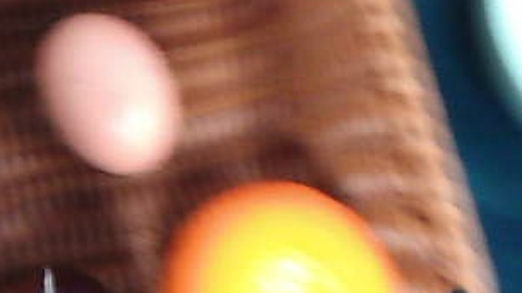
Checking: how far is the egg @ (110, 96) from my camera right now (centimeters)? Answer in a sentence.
The depth of the egg @ (110, 96) is 26.5 centimeters.
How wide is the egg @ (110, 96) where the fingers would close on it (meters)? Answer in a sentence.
Measured across, the egg @ (110, 96) comes to 0.045 meters.
